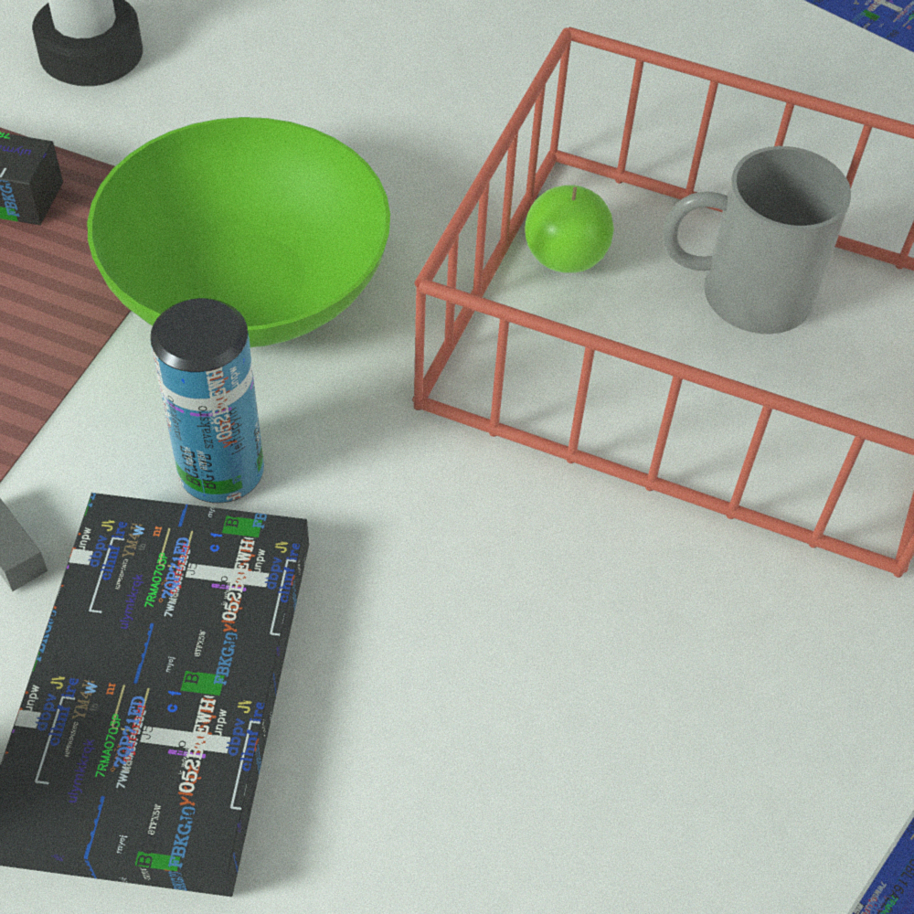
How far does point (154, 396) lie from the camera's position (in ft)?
3.032

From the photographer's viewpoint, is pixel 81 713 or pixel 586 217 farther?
pixel 586 217

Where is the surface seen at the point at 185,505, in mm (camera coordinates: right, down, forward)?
(-159, 29, 840)

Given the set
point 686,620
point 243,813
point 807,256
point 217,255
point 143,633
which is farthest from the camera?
point 217,255

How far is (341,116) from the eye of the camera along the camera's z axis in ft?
3.573

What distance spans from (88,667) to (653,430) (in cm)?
38.1

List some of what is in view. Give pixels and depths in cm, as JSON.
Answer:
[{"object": "bowl", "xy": [241, 224], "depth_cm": 100.7}, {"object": "mug", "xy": [763, 252], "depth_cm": 91.8}]

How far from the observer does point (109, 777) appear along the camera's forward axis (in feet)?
2.426

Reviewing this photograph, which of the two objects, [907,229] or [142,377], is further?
[907,229]

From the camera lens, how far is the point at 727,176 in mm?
1066

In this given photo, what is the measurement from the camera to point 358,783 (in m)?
0.774

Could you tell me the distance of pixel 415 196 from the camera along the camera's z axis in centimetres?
104.1

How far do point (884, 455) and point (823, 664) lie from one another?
163 mm

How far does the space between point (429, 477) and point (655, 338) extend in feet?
0.633

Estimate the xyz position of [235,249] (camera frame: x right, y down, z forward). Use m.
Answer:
(-0.154, -0.144, 0.995)

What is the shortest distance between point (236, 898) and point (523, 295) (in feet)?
1.479

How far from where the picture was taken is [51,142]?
999 millimetres

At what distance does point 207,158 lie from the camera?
100.2 cm
